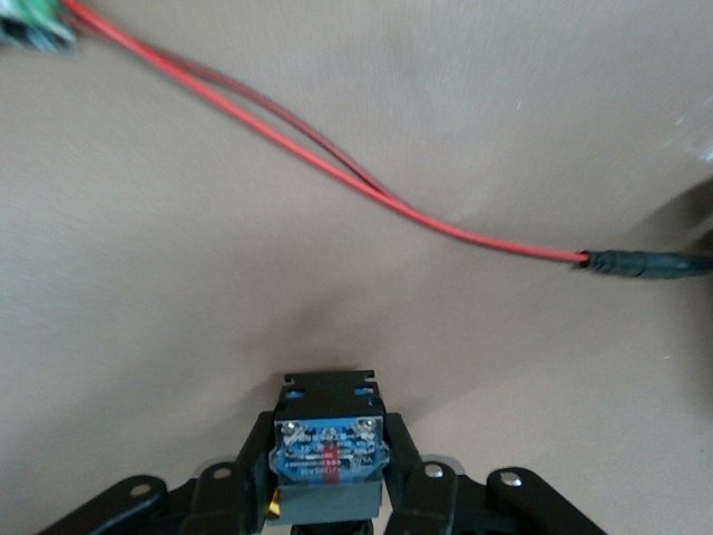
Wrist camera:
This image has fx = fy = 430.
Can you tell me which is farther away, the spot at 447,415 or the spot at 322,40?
The spot at 447,415.

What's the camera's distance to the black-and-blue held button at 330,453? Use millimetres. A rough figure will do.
131 mm.

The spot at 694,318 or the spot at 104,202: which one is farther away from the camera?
The spot at 694,318.

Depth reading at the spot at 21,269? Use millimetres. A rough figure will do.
141 mm.

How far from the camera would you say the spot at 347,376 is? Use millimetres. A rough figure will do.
158 mm.

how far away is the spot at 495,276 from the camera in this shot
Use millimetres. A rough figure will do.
170 mm.

